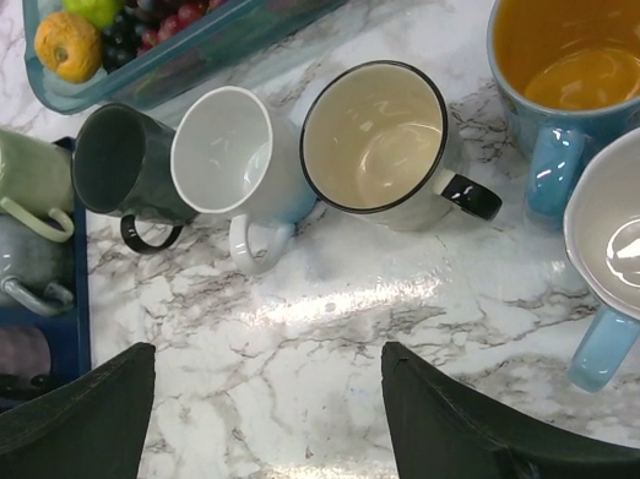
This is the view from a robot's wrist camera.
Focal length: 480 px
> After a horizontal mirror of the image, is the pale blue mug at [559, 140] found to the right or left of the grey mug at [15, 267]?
left
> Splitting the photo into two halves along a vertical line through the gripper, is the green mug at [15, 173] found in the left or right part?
left
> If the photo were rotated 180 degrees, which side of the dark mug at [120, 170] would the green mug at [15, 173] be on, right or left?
right
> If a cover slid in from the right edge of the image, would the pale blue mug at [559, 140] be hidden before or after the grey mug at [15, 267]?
before
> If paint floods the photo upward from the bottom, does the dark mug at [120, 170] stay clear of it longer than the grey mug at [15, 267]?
yes
